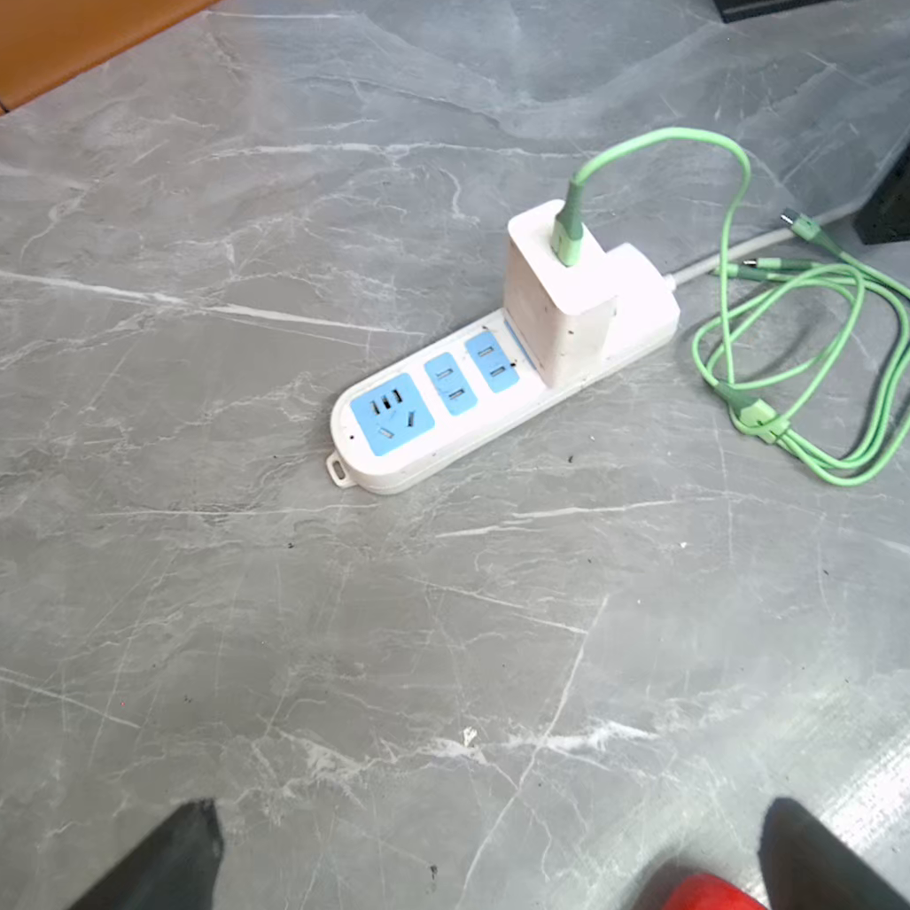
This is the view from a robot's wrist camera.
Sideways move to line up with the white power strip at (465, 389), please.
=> Left by 0.5 in
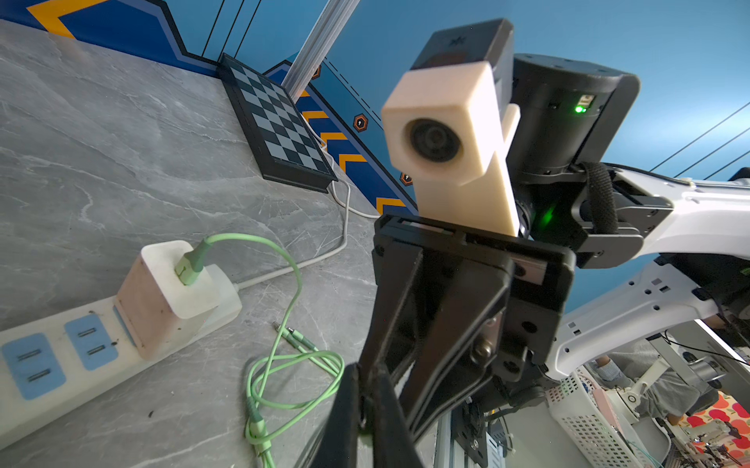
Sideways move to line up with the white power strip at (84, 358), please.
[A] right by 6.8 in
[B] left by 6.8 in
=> B
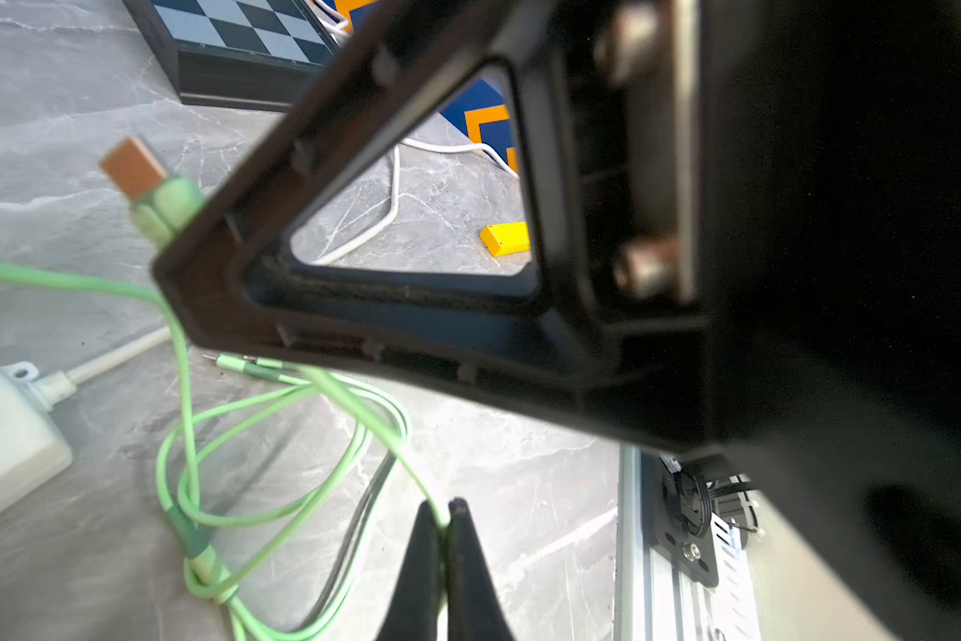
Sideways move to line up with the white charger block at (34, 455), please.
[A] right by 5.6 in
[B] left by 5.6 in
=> B
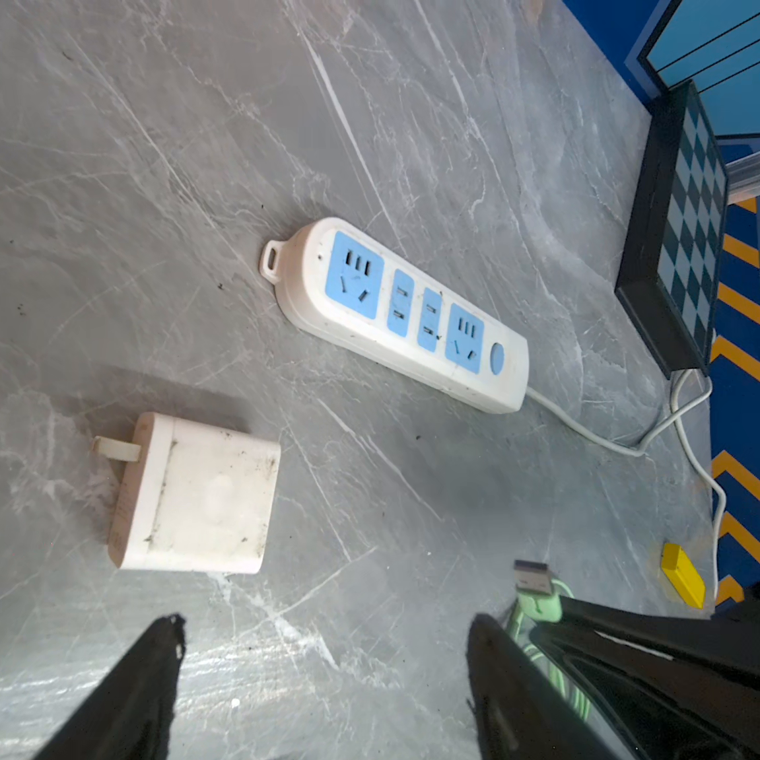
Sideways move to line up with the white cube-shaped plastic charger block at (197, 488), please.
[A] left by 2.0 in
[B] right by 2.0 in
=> A
